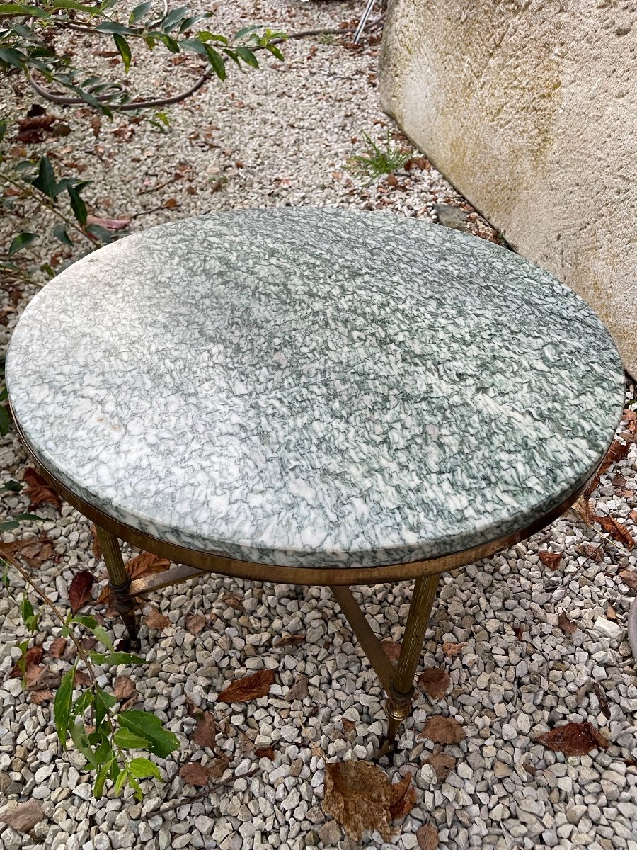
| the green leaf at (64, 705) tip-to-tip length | 86 mm |
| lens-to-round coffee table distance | 1046 mm |
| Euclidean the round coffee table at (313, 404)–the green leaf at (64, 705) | 422 mm |
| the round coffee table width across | 632 mm |
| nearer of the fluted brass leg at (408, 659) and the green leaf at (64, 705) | the green leaf |
